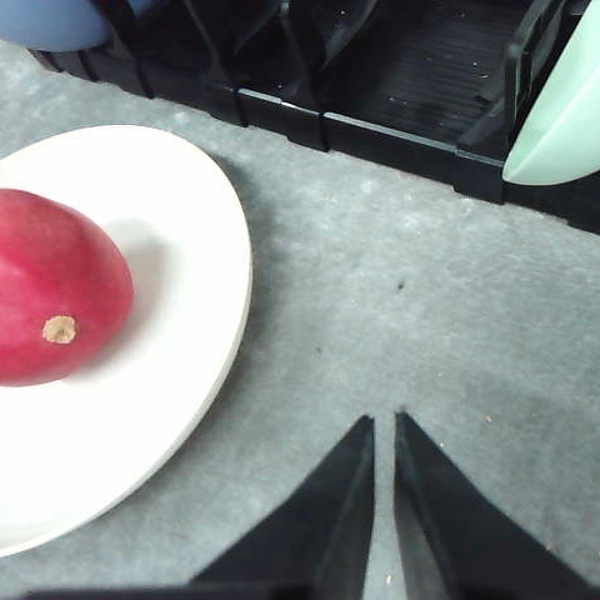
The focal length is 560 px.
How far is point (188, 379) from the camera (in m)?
0.23
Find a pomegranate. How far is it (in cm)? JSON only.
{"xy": [51, 284], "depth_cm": 20.2}
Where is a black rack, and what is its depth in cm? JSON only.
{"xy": [424, 88], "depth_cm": 27.5}
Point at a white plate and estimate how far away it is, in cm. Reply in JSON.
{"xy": [63, 449], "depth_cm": 23.7}
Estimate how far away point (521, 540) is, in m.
0.08
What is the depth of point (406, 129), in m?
0.25
